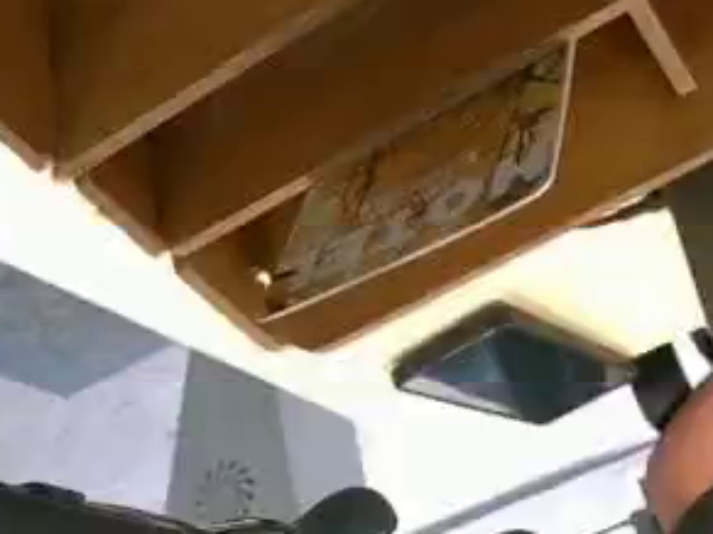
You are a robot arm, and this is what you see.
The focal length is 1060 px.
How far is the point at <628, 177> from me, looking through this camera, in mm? 189 millimetres.
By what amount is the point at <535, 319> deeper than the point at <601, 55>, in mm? 346 millimetres.
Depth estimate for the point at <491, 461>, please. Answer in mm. 2975 millimetres.
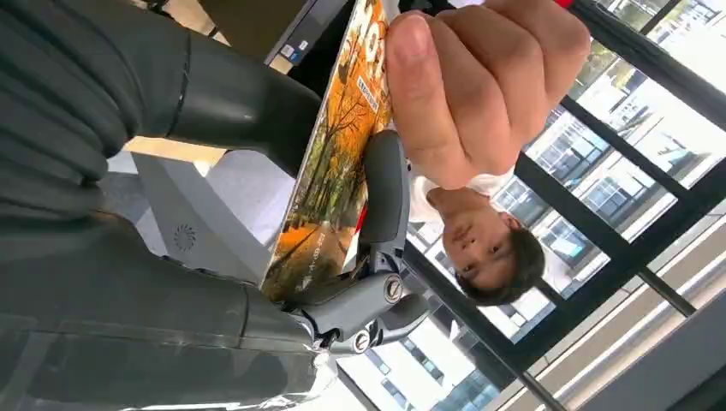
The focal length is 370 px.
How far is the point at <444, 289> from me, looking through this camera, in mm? 3498 millimetres.
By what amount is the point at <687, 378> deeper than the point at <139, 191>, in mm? 1072 millimetres.
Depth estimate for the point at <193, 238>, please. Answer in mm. 1258 millimetres.
